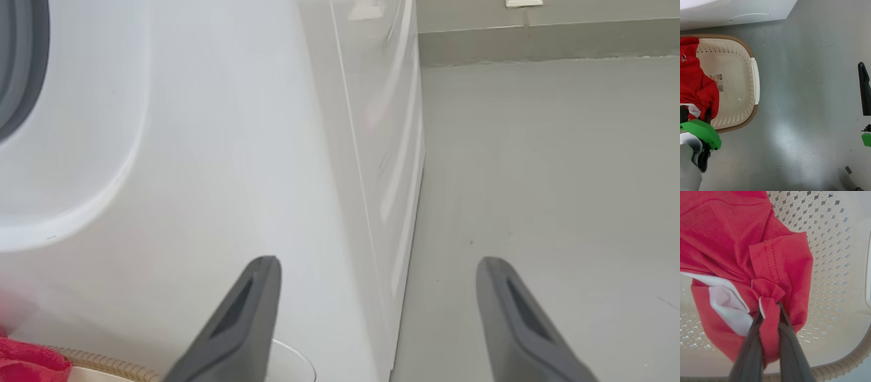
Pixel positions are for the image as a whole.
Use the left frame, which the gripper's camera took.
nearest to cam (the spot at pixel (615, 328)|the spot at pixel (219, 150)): The spot at pixel (219, 150).
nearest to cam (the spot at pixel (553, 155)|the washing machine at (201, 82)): The washing machine at (201, 82).
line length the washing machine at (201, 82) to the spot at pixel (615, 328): 45.7 centimetres.
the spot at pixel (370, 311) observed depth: 36.7 centimetres.
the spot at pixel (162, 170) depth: 29.9 centimetres.
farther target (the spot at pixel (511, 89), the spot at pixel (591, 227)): The spot at pixel (511, 89).
